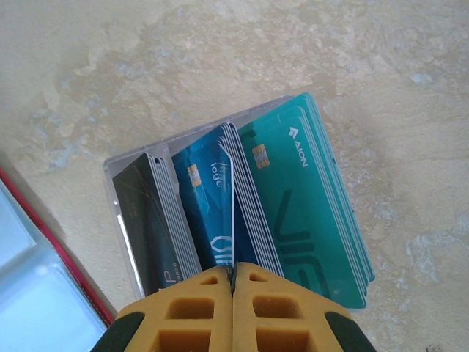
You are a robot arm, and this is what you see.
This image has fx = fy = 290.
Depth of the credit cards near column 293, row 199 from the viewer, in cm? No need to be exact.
It's about 13 cm away.
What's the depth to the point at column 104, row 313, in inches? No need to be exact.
The point at column 104, row 313 sits about 7 in away.
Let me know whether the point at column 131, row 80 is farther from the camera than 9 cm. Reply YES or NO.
YES
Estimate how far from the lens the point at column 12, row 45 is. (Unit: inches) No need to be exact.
Somewhere near 8 in.
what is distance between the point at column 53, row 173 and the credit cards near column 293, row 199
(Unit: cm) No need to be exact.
roughly 16 cm
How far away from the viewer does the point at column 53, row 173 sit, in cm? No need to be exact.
It's 19 cm away.
